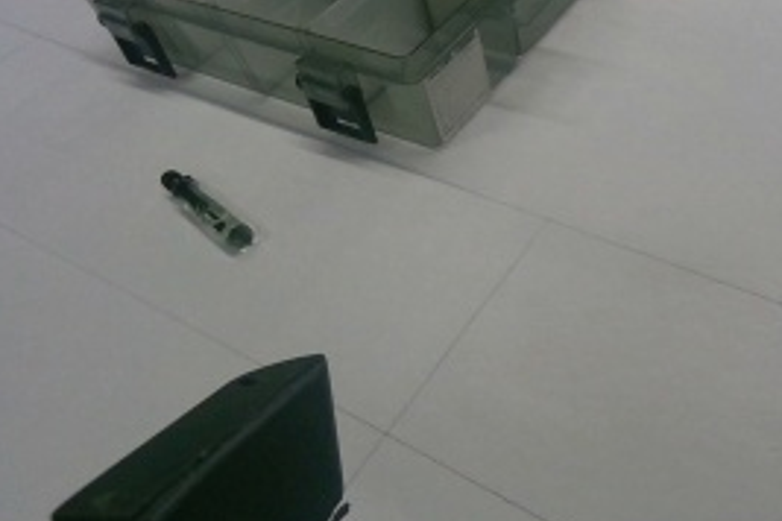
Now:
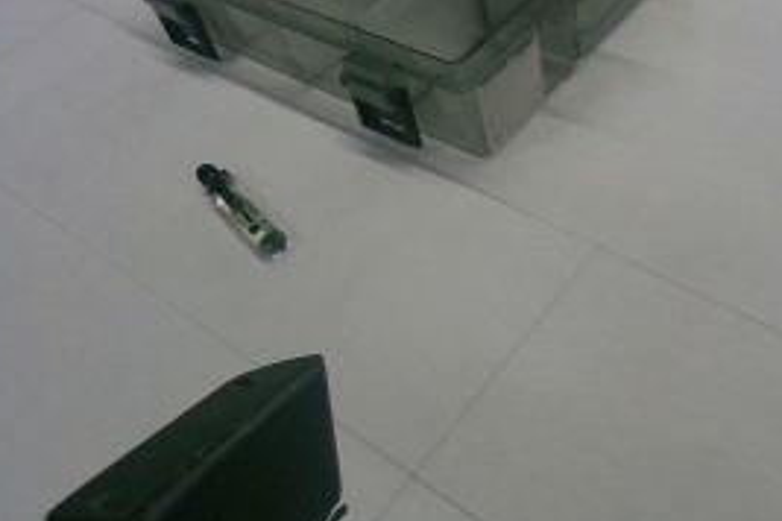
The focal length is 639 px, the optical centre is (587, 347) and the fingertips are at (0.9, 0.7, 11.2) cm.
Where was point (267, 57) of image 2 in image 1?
[225, 71]
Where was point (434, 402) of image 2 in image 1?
[402, 367]
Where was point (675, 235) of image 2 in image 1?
[619, 205]
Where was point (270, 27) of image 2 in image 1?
[225, 40]
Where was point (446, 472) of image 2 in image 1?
[417, 428]
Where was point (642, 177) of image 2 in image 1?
[586, 156]
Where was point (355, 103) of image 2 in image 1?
[312, 107]
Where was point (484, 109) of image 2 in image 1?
[434, 102]
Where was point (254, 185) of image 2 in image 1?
[218, 187]
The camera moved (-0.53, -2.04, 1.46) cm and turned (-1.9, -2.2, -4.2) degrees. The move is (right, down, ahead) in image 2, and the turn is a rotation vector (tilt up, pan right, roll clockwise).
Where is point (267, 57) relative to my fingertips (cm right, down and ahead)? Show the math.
Same point in image 1: (225, 71)
Lens distortion: small
With the camera's turn undone = (225, 71) rotated by (1.9, 2.2, 4.2) degrees = (273, 26)
Shift in y = 26 − 57 = -31 px
Pixels from centre = 26 − 347 = -321 px
Depth = (focal length × move down − pixels from centre × move ahead) ÷ shift = (639 × (-2.04) − (-321) × 1.46) ÷ (-31) = (-1303.56 − (-468.66)) ÷ (-31) = -834.9 ÷ (-31) = 26.9 cm
Right of the camera ≈ -13.6 cm
Down from the camera ≈ -12.3 cm
Offset = (right, down, depth) − fingertips = (-13.6, -12.3, 26.9) − (0.9, 0.7, 11.2) = (-14.5, -13.0, 15.7) cm
Between the fingers? no
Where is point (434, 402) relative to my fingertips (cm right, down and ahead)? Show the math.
Same point in image 1: (402, 367)
Lens distortion: small
With the camera's turn undone = (402, 367) rotated by (1.9, 2.2, 4.2) degrees = (428, 333)
Shift in y = 333 − 402 = -69 px
Pixels from centre = 333 − 347 = -14 px
Depth = (focal length × move down − pixels from centre × move ahead) ÷ shift = (639 × (-2.04) − (-14) × 1.46) ÷ (-69) = (-1303.56 − (-20.44)) ÷ (-69) = -1283.12 ÷ (-69) = 18.6 cm
Right of the camera = (x − centre x) × depth ÷ focal length = (434 − 587) × 18.6 ÷ 639 = -4.5 cm
Down from the camera = (y − centre y) × depth ÷ focal length = (402 − 347) × 18.6 ÷ 639 = 1.6 cm
Offset = (right, down, depth) − fingertips = (-4.5, 1.6, 18.6) − (0.9, 0.7, 11.2) = (-5.4, 0.9, 7.4) cm
Between the fingers? no
